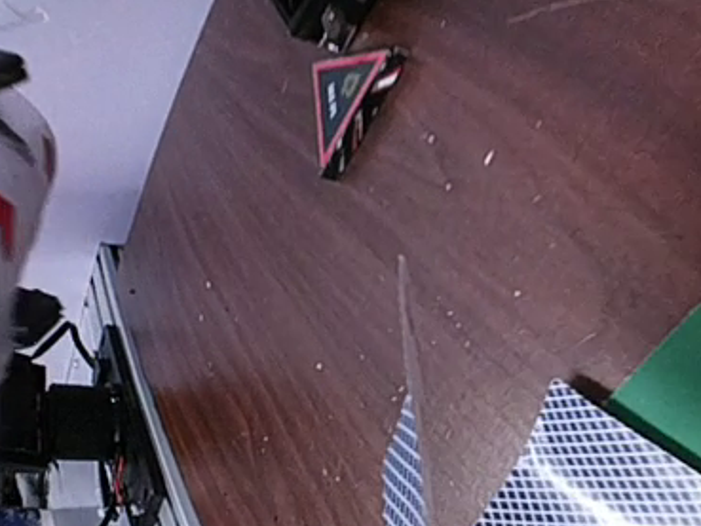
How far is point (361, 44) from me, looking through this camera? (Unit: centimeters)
I'd say 30.6 centimeters.
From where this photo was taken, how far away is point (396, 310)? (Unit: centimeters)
Maybe 25.7 centimeters.
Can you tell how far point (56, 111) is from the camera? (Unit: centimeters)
Roughly 55.8 centimeters from the viewpoint.
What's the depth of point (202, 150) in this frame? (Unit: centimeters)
I'd estimate 45.7 centimeters.
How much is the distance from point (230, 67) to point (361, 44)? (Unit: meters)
About 0.165 meters.
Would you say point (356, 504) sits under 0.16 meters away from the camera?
No
